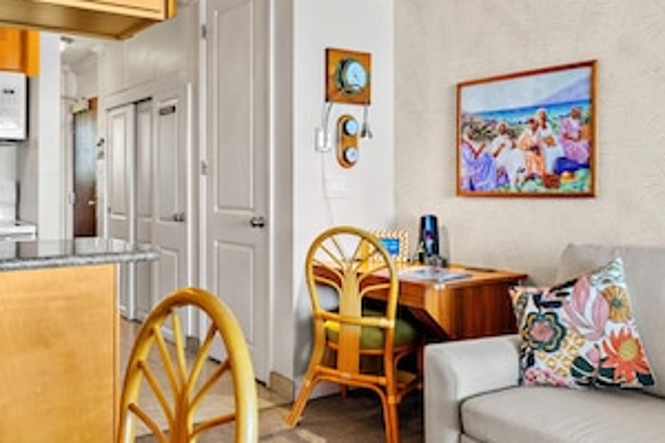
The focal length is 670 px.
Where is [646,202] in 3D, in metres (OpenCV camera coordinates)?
(1.31, -0.08, 2.92)

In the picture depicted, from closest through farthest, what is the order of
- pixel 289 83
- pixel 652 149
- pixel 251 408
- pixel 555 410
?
pixel 251 408, pixel 555 410, pixel 652 149, pixel 289 83

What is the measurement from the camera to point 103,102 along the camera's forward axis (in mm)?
5846

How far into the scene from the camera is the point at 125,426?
1278 millimetres

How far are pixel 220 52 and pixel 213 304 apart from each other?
137 inches

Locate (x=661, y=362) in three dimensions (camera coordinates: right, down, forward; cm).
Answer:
(111, 48, 235)

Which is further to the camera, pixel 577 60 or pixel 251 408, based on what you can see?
pixel 577 60

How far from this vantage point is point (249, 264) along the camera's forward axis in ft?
13.2

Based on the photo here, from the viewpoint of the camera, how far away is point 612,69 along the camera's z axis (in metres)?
3.01

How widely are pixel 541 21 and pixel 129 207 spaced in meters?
3.52

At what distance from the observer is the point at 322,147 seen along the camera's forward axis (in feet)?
12.3

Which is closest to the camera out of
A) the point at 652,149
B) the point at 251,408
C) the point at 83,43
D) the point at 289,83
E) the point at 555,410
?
the point at 251,408

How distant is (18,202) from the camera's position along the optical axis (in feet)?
14.3

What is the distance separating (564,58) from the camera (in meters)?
3.20

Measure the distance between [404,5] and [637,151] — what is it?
1.69 m

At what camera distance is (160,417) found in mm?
3305

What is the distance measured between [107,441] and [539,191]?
2255 mm

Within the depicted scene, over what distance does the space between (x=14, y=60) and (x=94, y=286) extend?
258 centimetres

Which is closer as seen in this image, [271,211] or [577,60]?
[577,60]

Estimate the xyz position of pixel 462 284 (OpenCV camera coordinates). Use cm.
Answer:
(59, 29, 314)

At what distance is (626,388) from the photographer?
236 centimetres

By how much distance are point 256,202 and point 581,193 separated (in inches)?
70.4
